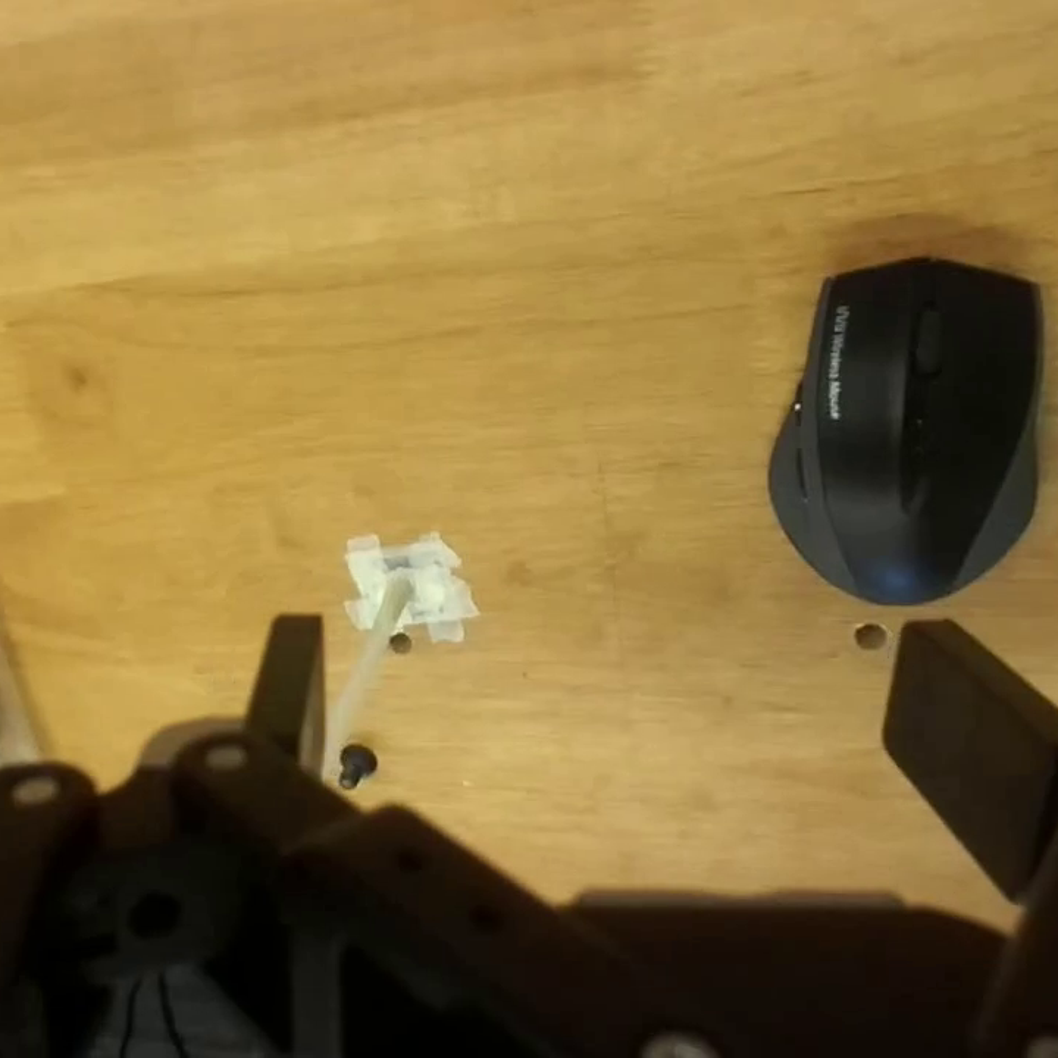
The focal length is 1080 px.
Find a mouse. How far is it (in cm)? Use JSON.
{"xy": [902, 441], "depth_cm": 28.5}
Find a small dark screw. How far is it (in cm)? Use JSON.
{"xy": [359, 761], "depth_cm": 43.0}
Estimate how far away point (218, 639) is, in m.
0.431
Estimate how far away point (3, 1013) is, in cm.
8.1
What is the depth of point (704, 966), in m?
0.088
